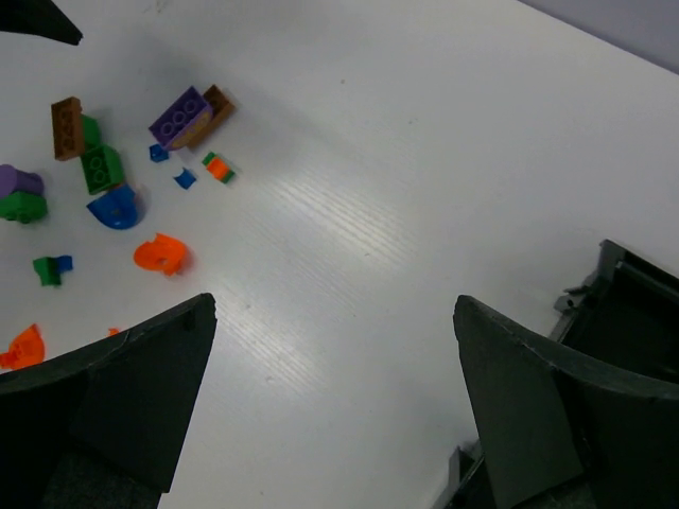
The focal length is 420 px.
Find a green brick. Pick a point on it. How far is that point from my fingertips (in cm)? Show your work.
Where the fingertips would meet: pixel (332, 304), depth ≈ 14.9 cm
Green brick: pixel (102, 167), depth ≈ 43.7 cm
Ahead = object depth − fingertip depth = 43.7 − 14.9 = 28.8 cm
Right of the fingertips ≈ -25.4 cm
Down from the fingertips ≈ -10.9 cm
Total distance = √(ahead² + right² + down²) = √(28.8² + (-25.4)² + (-10.9)²) = 39.9 cm
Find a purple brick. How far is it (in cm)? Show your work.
Location: (189, 113)
Opposite edges: (160, 143), (204, 99)
Span in pixels = √((204 − 160)² + (143 − 99)²) = 62 px
Actual span ≈ 6.3 cm
Distance = focal length × actual span ÷ span in pixels = 420 × 6.3 ÷ 62 = 42.7 cm
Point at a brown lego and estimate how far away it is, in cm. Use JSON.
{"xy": [67, 124], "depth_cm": 44.0}
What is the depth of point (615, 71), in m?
0.349
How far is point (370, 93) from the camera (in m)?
0.397
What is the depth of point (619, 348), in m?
0.321
